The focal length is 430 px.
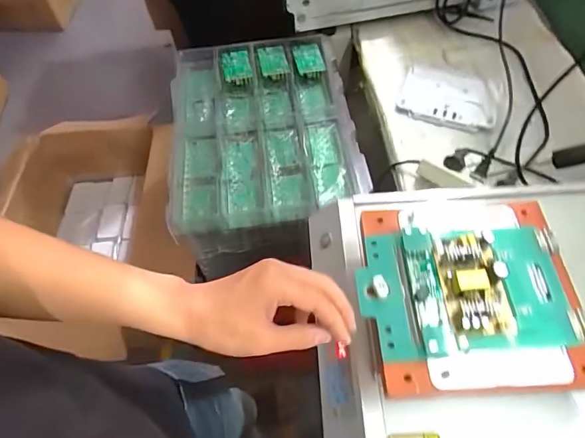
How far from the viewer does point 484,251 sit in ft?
1.43

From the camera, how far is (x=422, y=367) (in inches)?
15.34

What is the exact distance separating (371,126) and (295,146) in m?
0.44

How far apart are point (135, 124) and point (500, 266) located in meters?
1.27

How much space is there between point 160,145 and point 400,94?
85.3 centimetres

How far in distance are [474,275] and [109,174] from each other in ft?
4.54

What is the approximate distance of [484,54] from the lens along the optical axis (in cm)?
89.0

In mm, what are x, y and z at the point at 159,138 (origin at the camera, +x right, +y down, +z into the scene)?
(-424, -258, 1381)

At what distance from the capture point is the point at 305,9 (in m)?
0.91

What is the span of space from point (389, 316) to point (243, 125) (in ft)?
1.91

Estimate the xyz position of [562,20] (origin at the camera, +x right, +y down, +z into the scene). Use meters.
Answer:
(1.039, -0.763, 1.661)

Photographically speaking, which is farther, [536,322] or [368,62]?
[368,62]

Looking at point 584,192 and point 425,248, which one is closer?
point 425,248

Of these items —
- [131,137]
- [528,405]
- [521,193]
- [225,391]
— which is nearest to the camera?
[528,405]

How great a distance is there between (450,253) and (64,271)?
13.73 inches

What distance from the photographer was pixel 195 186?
2.738 ft

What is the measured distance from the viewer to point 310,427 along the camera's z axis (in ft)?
4.13

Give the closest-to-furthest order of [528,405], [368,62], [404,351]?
[404,351], [528,405], [368,62]

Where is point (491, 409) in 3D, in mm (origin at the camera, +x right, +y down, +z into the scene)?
(206, 198, 447)

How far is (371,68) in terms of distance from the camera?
0.93 m

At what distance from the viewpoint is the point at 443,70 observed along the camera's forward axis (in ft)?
2.90

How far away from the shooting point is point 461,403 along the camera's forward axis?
0.45 m

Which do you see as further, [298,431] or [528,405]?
[298,431]
